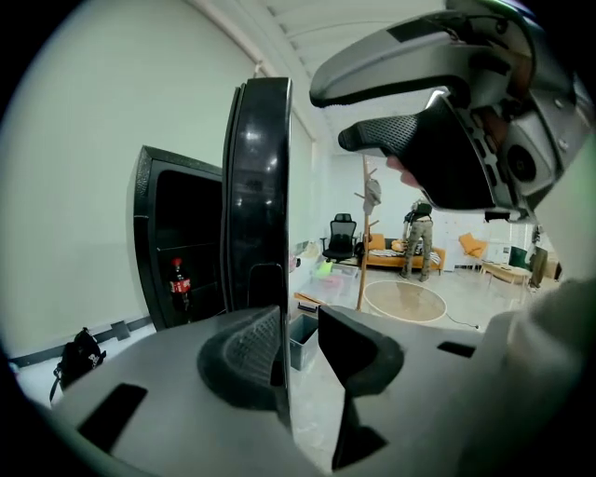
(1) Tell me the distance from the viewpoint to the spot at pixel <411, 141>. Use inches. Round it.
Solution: around 3 in
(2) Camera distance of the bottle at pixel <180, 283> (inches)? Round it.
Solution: around 12 in
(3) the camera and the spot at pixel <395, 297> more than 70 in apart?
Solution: nope
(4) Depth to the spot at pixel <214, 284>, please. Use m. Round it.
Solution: around 0.59 m
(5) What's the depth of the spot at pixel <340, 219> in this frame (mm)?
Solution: around 2708 mm
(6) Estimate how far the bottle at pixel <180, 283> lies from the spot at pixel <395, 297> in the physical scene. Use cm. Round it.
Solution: around 140 cm
